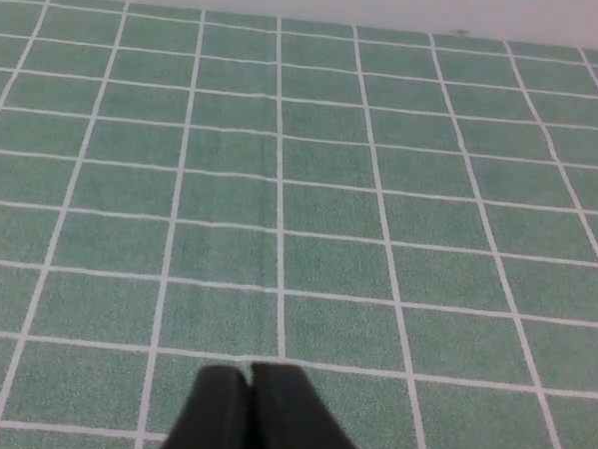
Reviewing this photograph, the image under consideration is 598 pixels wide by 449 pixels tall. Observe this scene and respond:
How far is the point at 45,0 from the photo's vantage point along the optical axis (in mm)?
536

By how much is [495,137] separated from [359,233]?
12.2cm

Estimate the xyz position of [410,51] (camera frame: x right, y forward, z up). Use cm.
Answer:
(6.7, 55.2, 10.4)

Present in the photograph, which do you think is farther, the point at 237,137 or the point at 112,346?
the point at 237,137

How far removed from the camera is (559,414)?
0.337 meters

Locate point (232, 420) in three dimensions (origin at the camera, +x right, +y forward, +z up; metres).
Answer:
(-0.007, 0.097, -0.021)

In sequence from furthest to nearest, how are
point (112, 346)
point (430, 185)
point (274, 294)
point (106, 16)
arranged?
point (106, 16), point (430, 185), point (274, 294), point (112, 346)

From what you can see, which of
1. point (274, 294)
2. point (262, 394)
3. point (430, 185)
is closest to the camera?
point (262, 394)

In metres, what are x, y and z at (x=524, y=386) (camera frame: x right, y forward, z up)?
(0.082, 0.345, -0.059)

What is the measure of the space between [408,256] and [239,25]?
0.723 feet

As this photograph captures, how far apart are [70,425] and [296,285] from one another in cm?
11.2

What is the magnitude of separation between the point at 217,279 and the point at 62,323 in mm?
65

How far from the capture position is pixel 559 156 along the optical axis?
47.8 centimetres

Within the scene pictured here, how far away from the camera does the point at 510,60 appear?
0.559 metres

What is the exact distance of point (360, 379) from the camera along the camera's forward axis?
0.334m

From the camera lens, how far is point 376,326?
35.7 cm

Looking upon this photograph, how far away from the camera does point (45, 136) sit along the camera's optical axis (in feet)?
1.397

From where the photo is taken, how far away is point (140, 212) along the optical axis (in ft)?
1.281

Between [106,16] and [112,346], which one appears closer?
[112,346]

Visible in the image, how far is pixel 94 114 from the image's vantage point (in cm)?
44.7

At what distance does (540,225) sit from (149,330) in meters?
0.194

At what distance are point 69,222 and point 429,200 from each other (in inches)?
6.56
